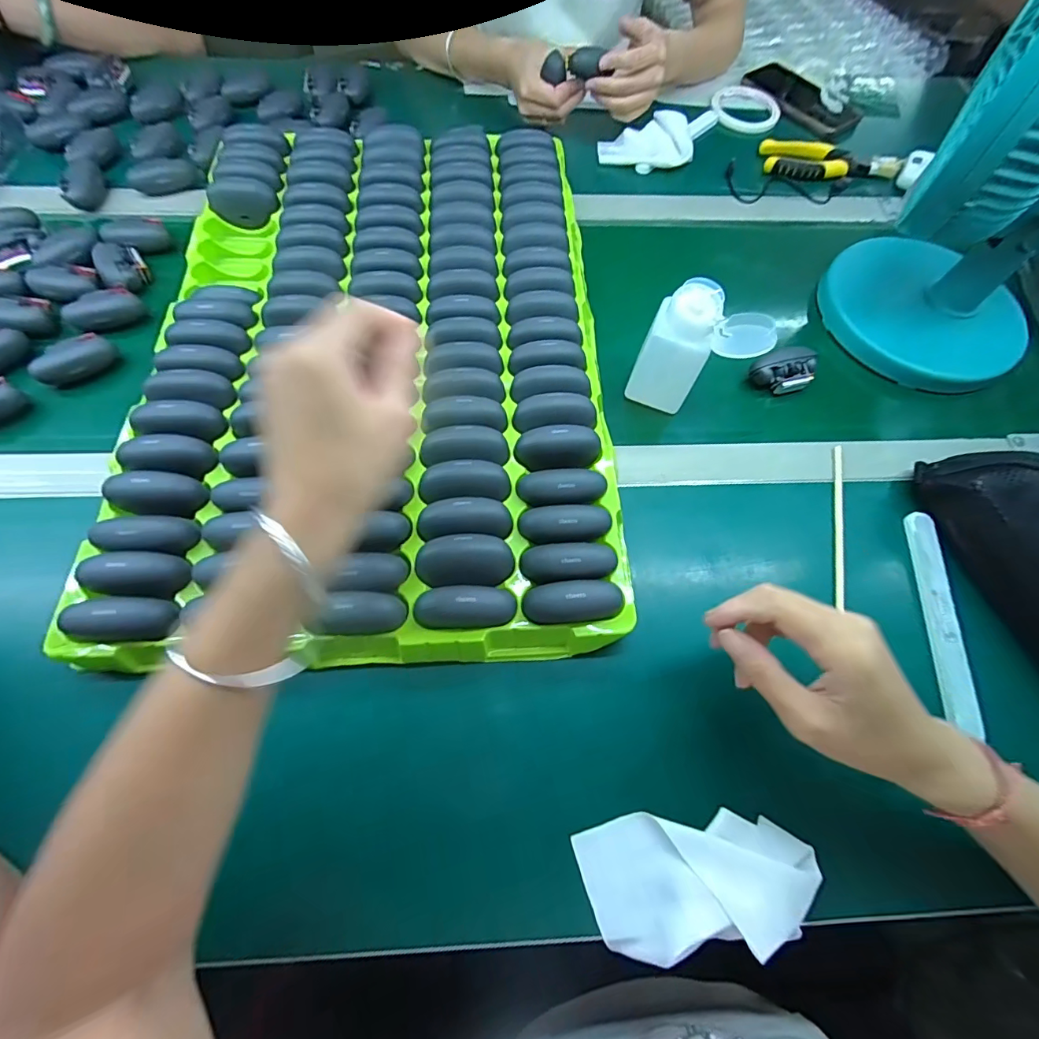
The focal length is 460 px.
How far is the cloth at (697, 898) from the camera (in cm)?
27.9
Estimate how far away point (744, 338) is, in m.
0.341
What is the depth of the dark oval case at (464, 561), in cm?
32.9
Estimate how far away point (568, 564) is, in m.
0.312
